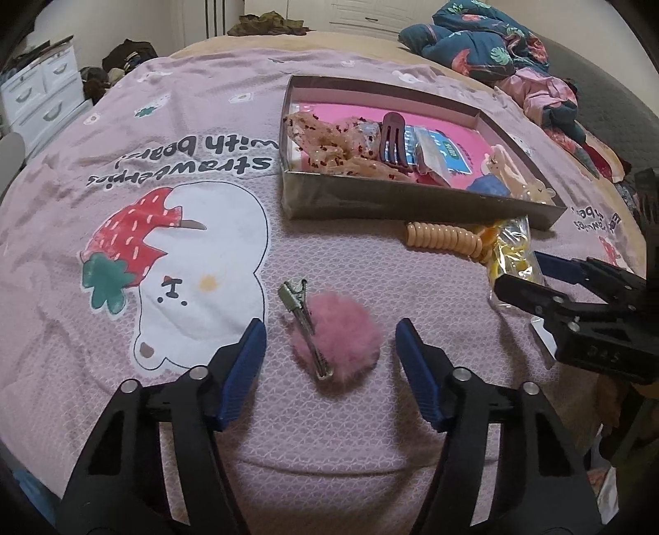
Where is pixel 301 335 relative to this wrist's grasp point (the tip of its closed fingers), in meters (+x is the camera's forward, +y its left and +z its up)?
(-0.021, 0.012, 0.002)

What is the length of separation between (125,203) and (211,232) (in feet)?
0.333

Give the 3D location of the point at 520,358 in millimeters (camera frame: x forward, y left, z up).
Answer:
(126, -129, -65)

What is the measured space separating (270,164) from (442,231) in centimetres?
14.8

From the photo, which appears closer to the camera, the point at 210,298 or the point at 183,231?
the point at 210,298

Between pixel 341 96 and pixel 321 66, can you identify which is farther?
pixel 321 66

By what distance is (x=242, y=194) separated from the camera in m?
0.179

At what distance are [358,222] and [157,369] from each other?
155mm

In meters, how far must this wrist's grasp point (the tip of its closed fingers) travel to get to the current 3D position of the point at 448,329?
0.071

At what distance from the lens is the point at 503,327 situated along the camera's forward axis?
138 millimetres

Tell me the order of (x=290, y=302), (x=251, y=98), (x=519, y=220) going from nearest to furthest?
(x=290, y=302), (x=519, y=220), (x=251, y=98)

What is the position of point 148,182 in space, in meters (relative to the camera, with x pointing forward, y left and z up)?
(0.176, 0.162, 0.071)

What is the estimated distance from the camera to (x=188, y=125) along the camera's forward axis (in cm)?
21.9

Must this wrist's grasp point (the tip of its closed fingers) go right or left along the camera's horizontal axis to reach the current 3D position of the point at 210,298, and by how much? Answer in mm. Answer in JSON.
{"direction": "left", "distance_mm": 64}

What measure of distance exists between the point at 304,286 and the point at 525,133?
565 mm

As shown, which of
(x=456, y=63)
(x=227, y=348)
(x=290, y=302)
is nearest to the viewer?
(x=227, y=348)

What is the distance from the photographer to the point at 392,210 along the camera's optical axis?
0.171 metres

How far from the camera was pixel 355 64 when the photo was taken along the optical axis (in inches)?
15.93

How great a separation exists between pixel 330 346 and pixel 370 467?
0.065m

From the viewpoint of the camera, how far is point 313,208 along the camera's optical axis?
0.165m

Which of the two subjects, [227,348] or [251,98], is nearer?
[227,348]

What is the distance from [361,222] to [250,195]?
0.277ft

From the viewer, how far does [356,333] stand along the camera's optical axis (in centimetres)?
10.3

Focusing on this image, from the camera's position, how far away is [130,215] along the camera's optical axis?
153mm

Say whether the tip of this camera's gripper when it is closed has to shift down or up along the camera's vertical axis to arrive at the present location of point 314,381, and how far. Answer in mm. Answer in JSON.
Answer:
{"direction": "down", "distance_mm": 22}

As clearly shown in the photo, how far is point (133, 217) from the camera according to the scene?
152 millimetres

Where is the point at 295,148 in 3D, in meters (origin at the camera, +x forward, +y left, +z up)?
(0.220, 0.032, 0.107)
